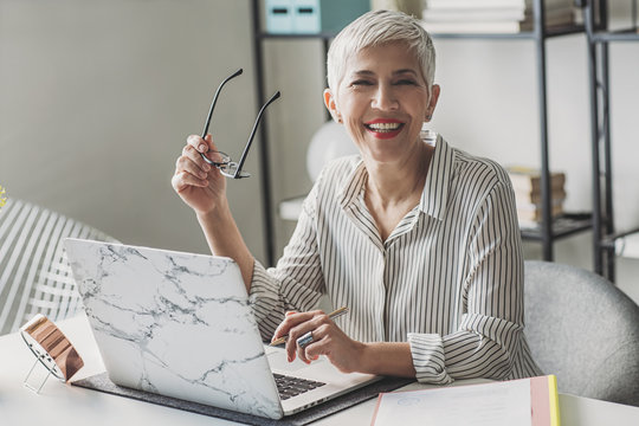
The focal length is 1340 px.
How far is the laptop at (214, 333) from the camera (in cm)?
168.8
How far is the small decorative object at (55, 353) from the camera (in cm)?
183.6
